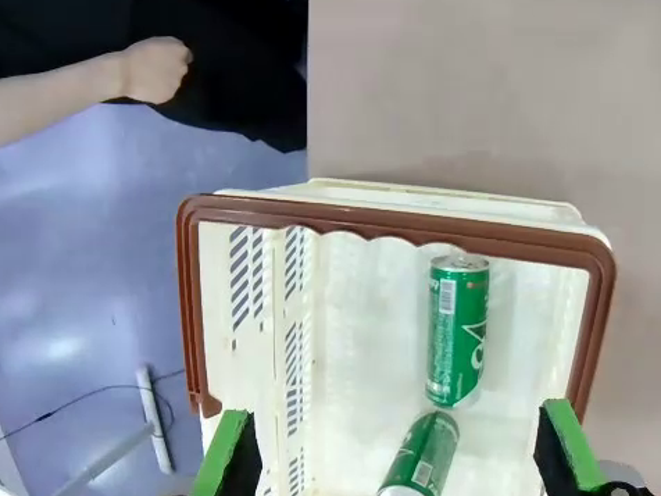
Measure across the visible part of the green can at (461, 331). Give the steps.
True size ≈ 4.8 cm
Opposite edges: (429, 330), (485, 332)
Apparent size = √((485 - 429)² + (332 - 330)²) = 56 px
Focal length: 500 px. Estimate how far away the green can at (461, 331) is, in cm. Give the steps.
Distance = focal length × true size / apparent size = 500 × 4.8 / 56 = 42.9 cm
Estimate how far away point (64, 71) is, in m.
0.423
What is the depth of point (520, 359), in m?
0.460
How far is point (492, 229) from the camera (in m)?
0.241
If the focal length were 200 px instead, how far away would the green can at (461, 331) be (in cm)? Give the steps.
Distance = focal length × true size / apparent size = 200 × 4.8 / 56 = 17.1 cm
